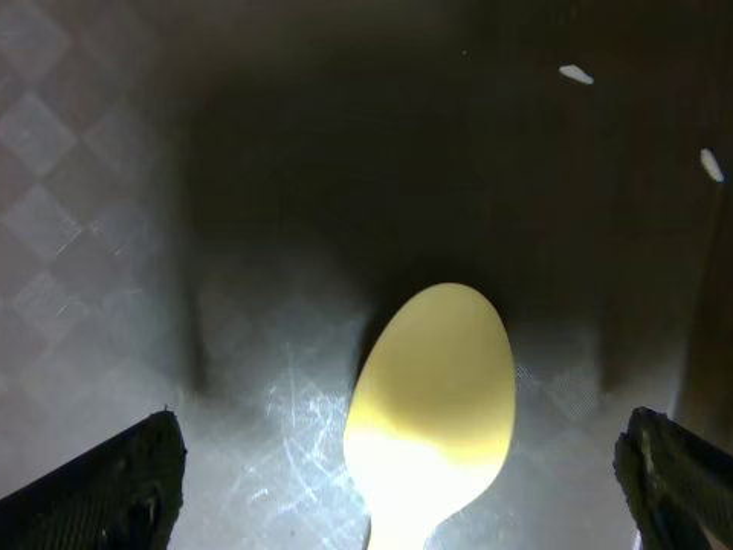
What is the depth value of the surface at 263,43? Give it in mm. Tell me briefly.
Answer:
Close to 94 millimetres.
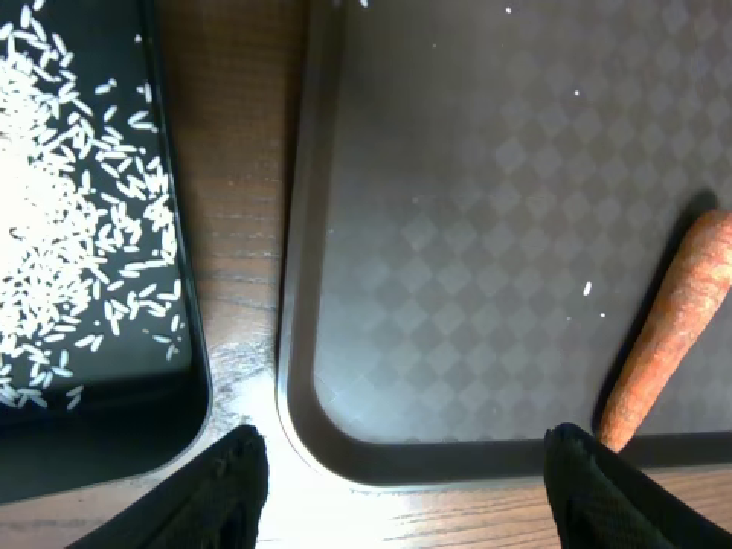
What is the depth value of the surface at 706,505? Give it in mm. Tell me briefly.
Answer:
Close to 268 millimetres.
